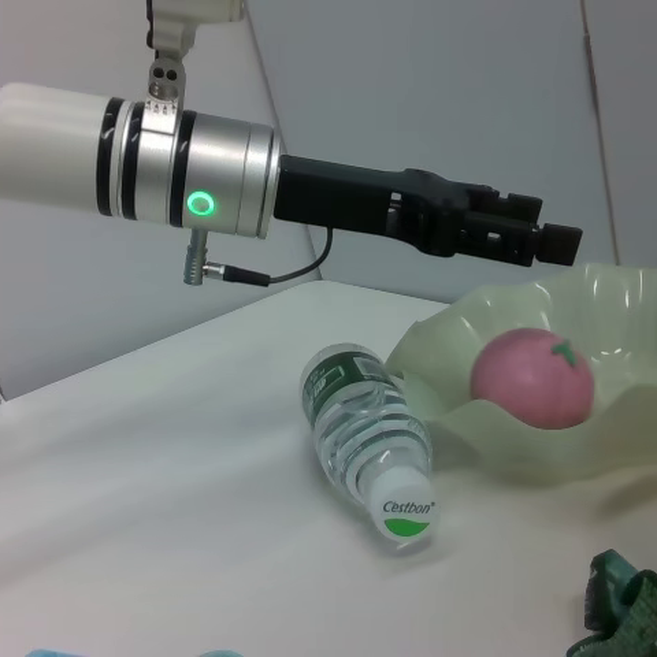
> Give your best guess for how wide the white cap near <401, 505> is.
~1.2 inches.
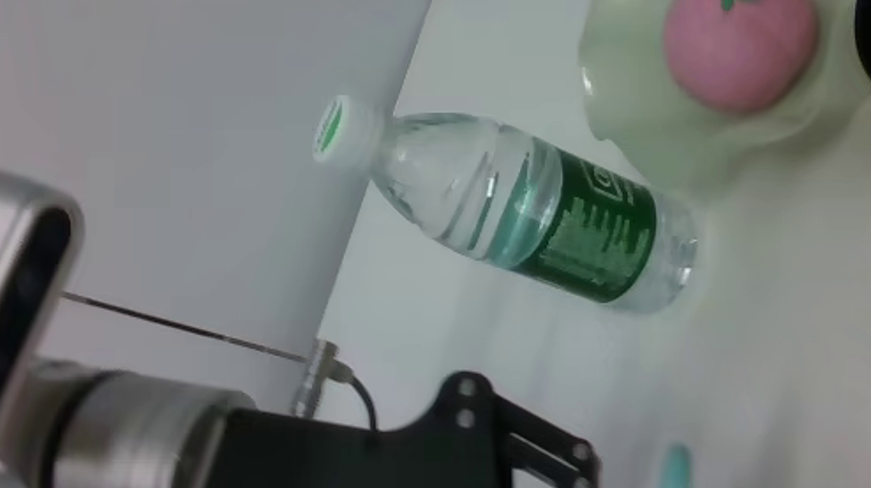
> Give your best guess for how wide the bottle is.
~2.2 inches.
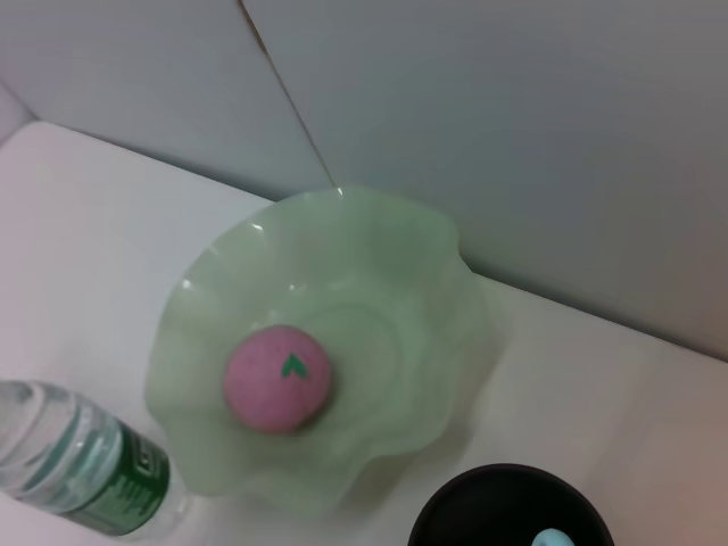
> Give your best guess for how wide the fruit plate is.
~8.0 inches.
